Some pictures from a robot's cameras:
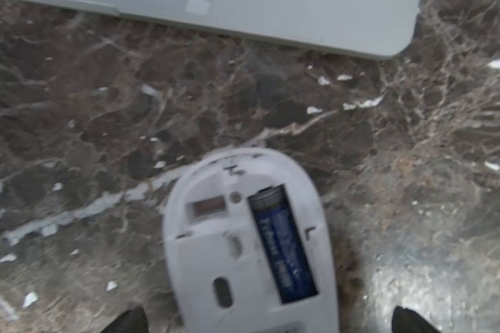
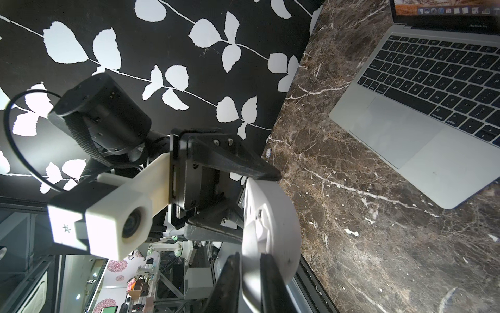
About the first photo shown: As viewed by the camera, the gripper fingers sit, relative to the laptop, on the left.
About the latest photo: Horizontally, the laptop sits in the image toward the right.
